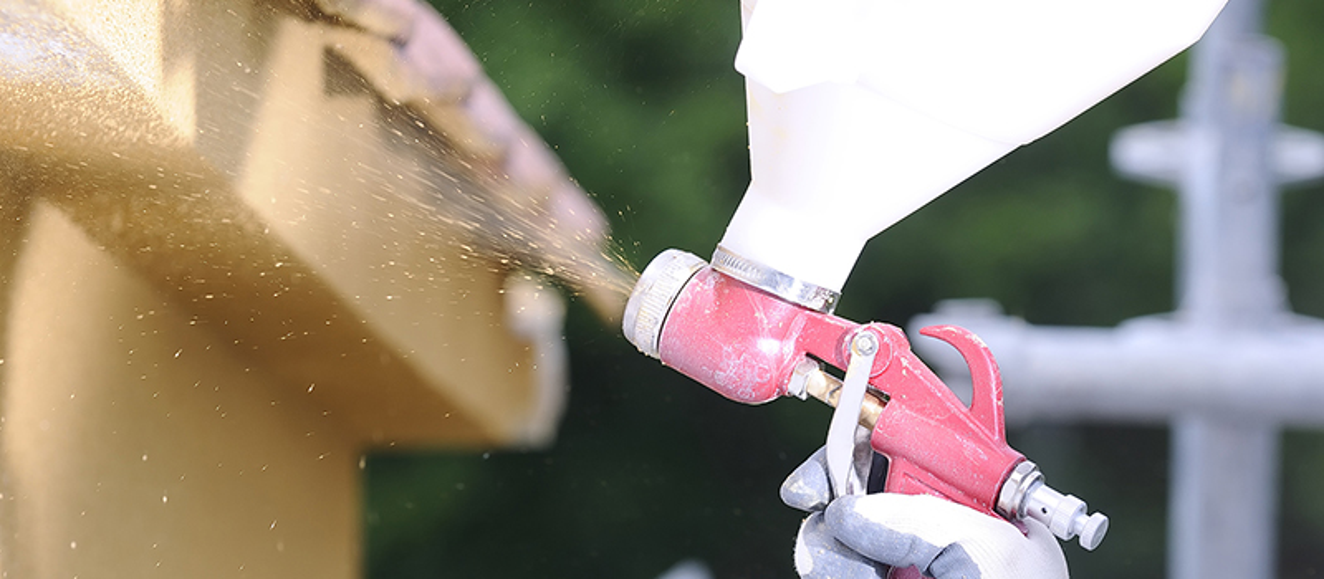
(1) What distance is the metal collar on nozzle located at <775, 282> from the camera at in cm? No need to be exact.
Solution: About 74 cm.
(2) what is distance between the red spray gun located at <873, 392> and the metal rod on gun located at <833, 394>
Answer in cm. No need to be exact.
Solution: About 2 cm.
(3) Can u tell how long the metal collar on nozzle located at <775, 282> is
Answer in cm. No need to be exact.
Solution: About 6 cm.
